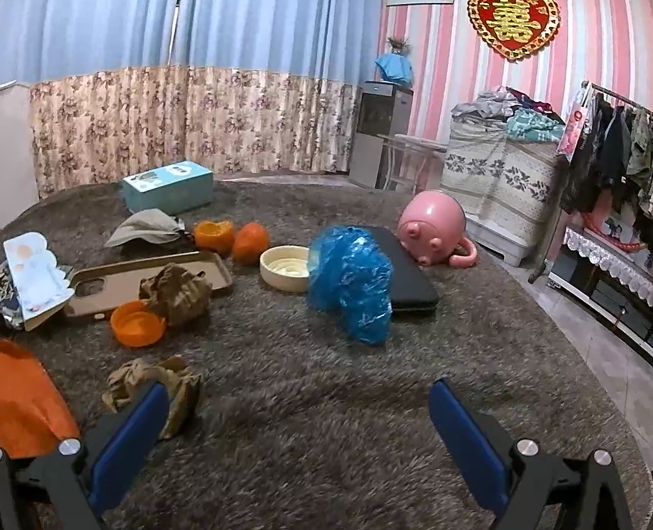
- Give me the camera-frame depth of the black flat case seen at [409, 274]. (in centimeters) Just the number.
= 29.2
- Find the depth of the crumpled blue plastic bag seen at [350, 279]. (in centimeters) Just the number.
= 21.5
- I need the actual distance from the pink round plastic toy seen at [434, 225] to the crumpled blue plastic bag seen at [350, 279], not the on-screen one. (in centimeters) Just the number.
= 16.8
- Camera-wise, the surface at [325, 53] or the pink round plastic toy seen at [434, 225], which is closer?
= pink round plastic toy seen at [434, 225]
